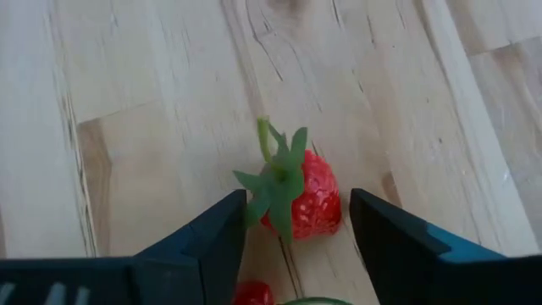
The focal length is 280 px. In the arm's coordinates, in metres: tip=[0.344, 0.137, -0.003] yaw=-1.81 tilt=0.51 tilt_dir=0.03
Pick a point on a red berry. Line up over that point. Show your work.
Red berry: at (317, 214)
Going straight down, the gripper lands at: (301, 200)
Error right in the image ~ 0.006 m
Error up in the image ~ -0.005 m
Image right, in the arm's axes = (cos(yaw), sin(yaw)) = (cos(-1.81), sin(-1.81)) = (-0.237, -0.972)
Image up, in the arm's axes = (-sin(yaw), cos(yaw)) = (0.972, -0.237)
Move = error right * image right + error up * image up = 0.006 * (-0.237, -0.972) + (-0.005) * (0.972, -0.237) = (-0.006, -0.005) m
Target = tip + move = (0.344, 0.137) + (-0.006, -0.005) = (0.338, 0.132) m
Length of the move = sqrt((-0.006)**2 + (-0.005)**2) = 0.008 m
Lined up before moving (within 0.02 m)? 0.008 < 0.02, so yes
